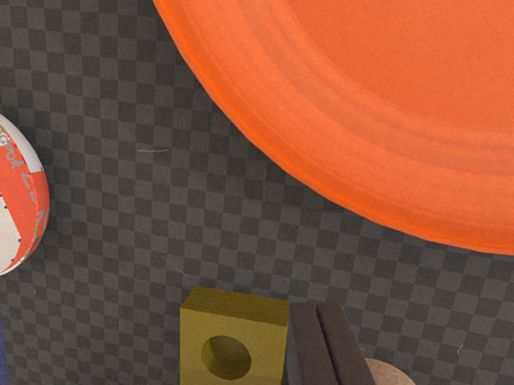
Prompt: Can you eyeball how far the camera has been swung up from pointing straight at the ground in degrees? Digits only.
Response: 18

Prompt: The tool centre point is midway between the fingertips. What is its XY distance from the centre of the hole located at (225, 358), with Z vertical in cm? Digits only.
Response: 5.6

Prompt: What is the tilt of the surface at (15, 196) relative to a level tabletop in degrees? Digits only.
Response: 0

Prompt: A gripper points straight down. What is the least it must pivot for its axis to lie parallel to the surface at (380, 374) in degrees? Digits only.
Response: 3

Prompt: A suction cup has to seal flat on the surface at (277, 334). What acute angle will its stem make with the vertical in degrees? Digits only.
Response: 0

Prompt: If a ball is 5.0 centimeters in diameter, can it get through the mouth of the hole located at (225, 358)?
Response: no

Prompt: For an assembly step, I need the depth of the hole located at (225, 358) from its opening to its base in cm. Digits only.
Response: 1.2

